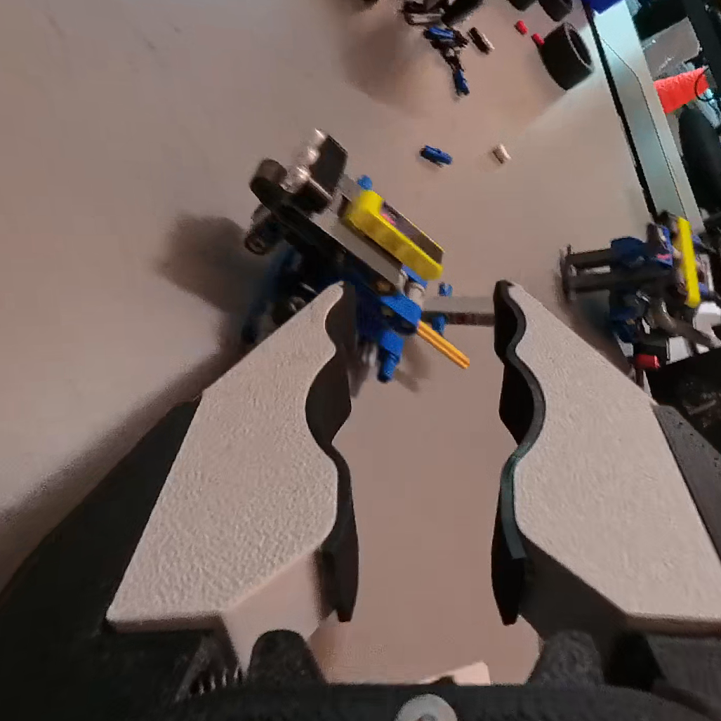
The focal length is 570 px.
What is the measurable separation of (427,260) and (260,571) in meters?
0.107

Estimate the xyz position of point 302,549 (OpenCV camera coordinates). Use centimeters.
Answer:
(-0.6, 2.3, 7.2)

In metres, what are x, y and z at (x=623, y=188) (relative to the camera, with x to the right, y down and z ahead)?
(0.221, -0.143, 0.443)

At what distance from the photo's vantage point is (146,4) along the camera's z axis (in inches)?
7.23

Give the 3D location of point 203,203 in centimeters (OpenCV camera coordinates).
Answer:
(-4.5, -4.7, 17.4)

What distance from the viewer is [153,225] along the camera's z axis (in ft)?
0.529

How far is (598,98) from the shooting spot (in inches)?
18.59

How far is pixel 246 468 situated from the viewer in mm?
84

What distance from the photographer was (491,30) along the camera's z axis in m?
0.361

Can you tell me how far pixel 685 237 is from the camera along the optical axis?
289mm

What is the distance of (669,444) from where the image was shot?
8.1 cm

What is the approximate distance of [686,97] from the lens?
118.08 inches

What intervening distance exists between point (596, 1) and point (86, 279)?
61.9cm

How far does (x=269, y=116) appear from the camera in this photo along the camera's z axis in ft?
0.667

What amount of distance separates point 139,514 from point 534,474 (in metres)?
0.053
